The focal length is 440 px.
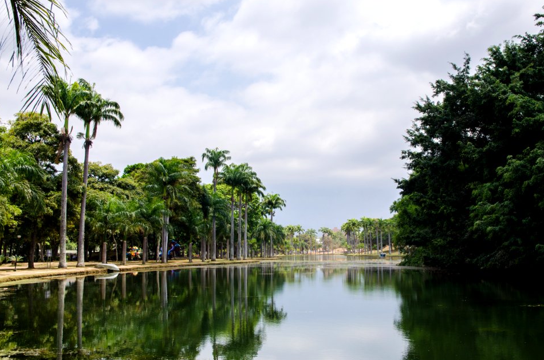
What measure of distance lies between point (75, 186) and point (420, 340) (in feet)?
94.9

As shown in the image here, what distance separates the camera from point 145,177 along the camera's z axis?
166 feet

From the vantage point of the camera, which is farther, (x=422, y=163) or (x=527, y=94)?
(x=422, y=163)

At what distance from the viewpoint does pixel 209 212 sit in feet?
176

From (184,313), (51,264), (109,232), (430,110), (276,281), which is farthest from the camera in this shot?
(51,264)

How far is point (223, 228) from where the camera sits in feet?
188

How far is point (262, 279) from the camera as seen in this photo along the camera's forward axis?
2673 centimetres

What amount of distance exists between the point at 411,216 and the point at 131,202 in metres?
22.6

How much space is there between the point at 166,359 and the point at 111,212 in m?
28.1

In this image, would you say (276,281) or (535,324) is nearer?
(535,324)

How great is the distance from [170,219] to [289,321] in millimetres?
39996

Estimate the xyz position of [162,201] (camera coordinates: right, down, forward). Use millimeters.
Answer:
(-10458, 2024, 42012)

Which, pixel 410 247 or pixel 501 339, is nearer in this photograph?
pixel 501 339

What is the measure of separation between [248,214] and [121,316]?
217ft

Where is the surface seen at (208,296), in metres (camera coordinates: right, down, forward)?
(-2.44, 4.43, 16.80)

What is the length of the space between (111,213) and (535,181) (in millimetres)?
27792

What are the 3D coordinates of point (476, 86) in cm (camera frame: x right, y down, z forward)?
(1085, -498, 2333)

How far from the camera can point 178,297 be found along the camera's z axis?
16408 mm

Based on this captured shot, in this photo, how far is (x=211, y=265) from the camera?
4519cm

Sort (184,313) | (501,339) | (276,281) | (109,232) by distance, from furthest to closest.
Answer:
(109,232) → (276,281) → (184,313) → (501,339)

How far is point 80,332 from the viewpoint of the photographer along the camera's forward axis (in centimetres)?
959

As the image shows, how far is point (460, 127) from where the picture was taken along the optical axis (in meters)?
26.9

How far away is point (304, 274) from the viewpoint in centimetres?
3191
